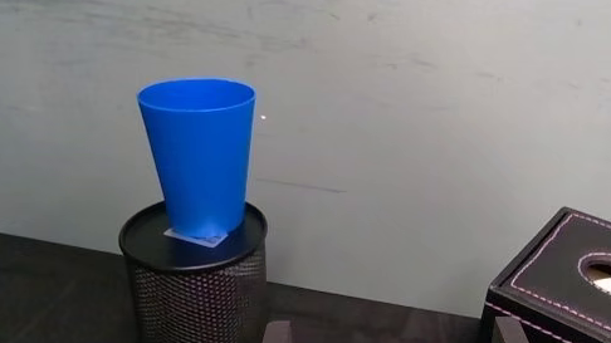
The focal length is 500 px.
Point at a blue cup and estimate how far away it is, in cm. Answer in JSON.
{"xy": [200, 157], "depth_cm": 25.9}
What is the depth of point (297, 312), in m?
0.372
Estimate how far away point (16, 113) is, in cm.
71.6
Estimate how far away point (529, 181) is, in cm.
58.6
